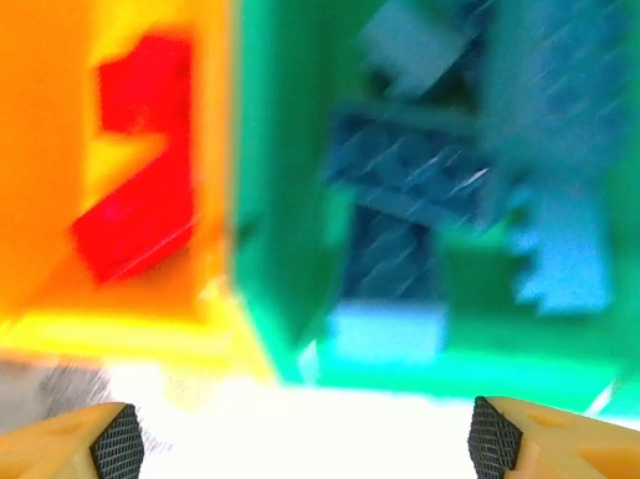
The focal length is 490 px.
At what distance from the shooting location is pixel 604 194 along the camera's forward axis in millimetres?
153

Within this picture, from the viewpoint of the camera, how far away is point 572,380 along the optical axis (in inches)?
5.77

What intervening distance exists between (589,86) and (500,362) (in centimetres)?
8.7

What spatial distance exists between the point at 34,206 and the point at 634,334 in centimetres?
21.9

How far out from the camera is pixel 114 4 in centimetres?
22.3

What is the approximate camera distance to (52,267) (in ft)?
0.67

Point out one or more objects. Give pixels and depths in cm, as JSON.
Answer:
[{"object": "green bin", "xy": [272, 189], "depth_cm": 13.7}]

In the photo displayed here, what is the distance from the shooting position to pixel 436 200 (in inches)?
6.09

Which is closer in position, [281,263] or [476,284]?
[281,263]

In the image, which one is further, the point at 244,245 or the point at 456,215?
the point at 456,215

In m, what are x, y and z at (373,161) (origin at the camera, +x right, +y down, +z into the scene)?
(0.018, -0.026, 0.162)

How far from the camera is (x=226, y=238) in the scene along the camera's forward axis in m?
0.13

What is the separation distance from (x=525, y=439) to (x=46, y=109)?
21.1cm

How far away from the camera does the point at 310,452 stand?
209mm

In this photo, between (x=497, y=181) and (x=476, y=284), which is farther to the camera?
(x=476, y=284)

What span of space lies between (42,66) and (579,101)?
0.662ft

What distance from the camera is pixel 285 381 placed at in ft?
0.55

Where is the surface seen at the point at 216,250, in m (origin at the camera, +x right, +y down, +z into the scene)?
(-0.029, 0.003, 0.133)
